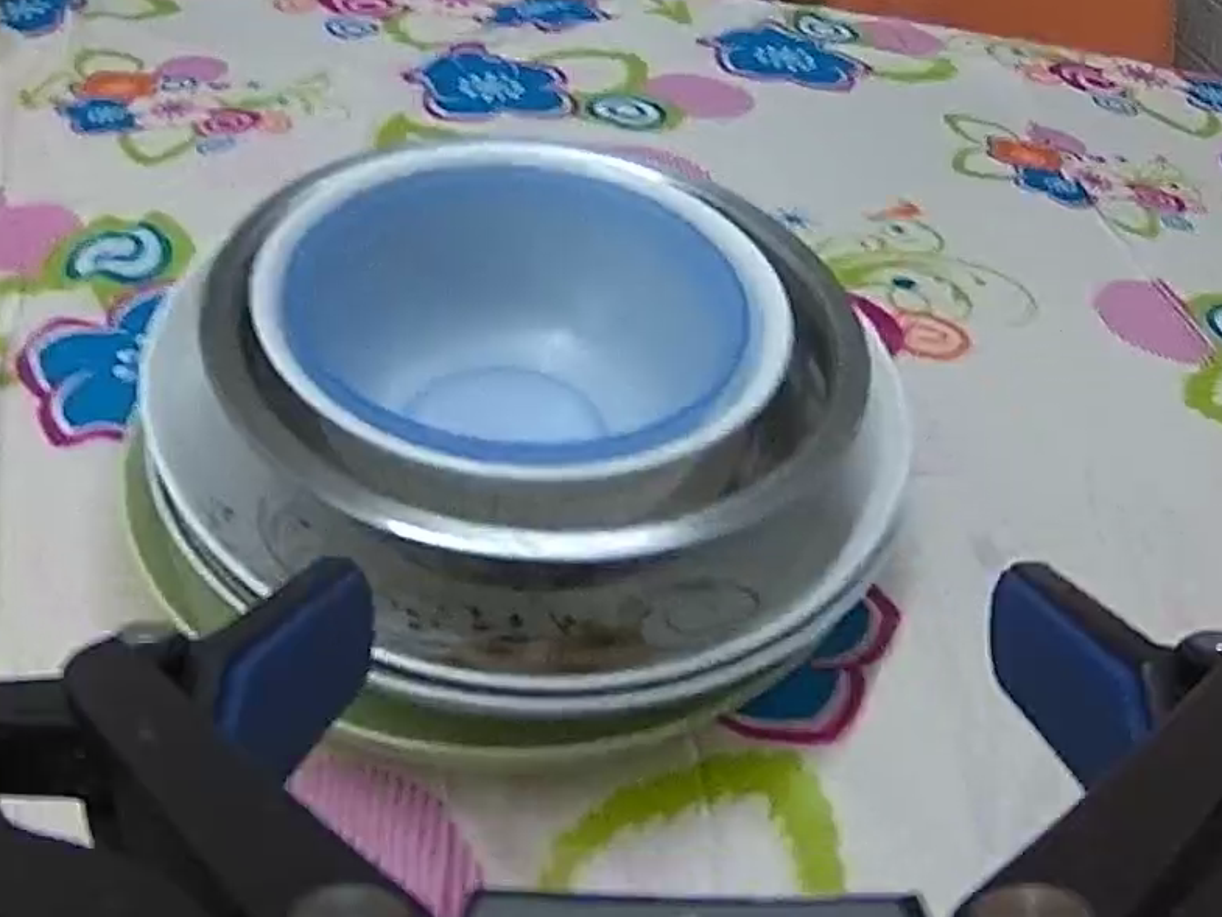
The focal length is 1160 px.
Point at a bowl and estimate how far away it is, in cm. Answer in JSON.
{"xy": [502, 310], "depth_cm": 28.9}
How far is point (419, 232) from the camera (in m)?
0.28
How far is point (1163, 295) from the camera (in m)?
0.44
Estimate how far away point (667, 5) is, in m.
0.65
